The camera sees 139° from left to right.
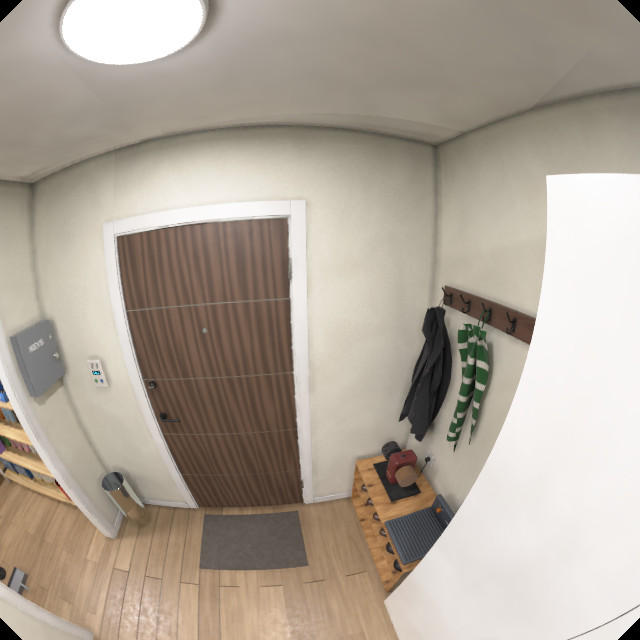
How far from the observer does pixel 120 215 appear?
0.95m

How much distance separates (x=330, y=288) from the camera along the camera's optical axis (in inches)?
50.05

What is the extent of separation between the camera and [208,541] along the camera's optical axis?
4.309 ft

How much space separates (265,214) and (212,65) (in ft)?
2.27

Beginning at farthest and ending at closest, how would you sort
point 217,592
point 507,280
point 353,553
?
1. point 353,553
2. point 217,592
3. point 507,280

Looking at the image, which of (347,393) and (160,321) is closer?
(160,321)

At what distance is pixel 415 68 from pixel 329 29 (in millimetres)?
299

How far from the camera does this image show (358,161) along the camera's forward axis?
110.2cm

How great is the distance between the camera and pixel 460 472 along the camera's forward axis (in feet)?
3.64

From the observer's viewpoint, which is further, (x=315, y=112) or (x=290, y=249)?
(x=290, y=249)

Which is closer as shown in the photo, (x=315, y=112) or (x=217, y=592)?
(x=315, y=112)

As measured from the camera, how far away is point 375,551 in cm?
129.5

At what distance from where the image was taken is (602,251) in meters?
0.20

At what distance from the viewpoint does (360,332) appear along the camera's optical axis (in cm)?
137.5

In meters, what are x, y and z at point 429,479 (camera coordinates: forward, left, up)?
(1.402, -0.717, -1.044)

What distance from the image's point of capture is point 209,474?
1.50 m

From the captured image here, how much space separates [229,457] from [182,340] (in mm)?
843

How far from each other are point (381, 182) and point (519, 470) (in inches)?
49.73

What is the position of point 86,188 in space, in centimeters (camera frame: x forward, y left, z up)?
(85.0, 119.9, 67.5)

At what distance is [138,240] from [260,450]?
4.574 feet

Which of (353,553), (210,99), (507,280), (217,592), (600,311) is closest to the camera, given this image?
(600,311)

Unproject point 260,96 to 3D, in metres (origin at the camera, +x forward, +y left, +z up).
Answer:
(0.699, 0.217, 0.814)

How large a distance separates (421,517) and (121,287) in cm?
202.6
